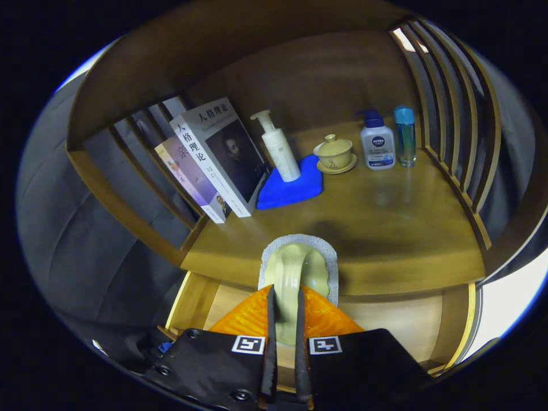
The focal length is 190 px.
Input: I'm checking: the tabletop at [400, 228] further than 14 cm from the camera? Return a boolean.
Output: True
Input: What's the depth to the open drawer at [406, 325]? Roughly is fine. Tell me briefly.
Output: The open drawer at [406, 325] sits about 18 cm away.
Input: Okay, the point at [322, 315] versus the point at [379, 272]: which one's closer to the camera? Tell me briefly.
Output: the point at [322, 315]
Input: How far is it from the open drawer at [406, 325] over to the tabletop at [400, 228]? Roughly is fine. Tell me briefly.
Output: About 20 cm.
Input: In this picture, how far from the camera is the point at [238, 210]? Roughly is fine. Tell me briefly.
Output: Approximately 38 cm.
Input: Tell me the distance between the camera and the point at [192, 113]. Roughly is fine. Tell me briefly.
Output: 26 cm.
